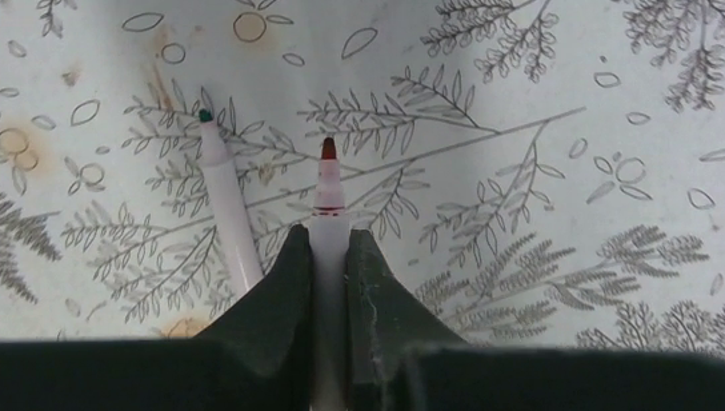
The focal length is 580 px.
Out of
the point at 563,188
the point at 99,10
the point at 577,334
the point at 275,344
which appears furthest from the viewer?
the point at 577,334

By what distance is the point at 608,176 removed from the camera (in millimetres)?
171

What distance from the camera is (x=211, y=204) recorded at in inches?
6.74

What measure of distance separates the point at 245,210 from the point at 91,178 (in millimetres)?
47

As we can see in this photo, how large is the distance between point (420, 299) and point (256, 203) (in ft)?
0.199

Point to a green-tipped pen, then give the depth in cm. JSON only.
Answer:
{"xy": [225, 206], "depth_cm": 16.6}

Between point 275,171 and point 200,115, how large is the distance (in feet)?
0.087

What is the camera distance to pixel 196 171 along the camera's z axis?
0.167m

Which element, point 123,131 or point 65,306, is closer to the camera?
point 123,131

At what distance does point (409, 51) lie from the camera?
0.155m

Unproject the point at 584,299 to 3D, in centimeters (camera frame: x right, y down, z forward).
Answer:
(7.1, 3.0, 18.9)

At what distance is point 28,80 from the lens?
0.155m

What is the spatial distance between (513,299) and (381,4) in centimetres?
10.1

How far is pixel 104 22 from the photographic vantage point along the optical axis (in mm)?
149

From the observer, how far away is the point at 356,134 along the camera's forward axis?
6.44 inches

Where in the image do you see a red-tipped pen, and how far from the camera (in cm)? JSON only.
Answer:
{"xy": [328, 186], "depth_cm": 13.8}

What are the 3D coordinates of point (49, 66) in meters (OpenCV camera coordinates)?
(-0.087, -0.039, 0.153)

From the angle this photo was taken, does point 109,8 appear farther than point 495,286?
No

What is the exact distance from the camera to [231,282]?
183 mm
